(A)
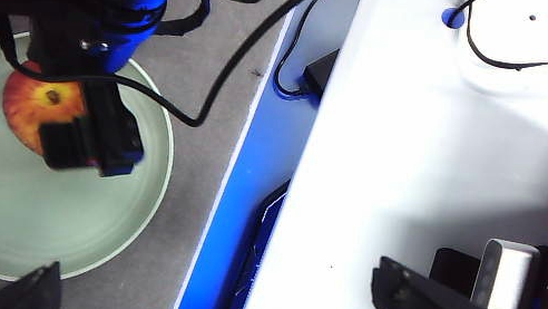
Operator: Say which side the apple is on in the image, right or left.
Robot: Left
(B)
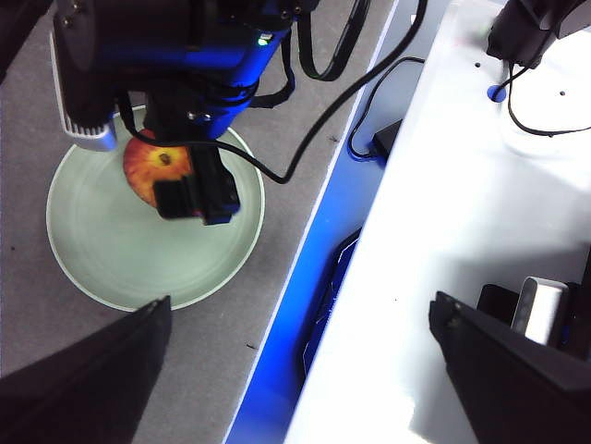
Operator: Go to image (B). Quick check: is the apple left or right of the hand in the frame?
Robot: Left
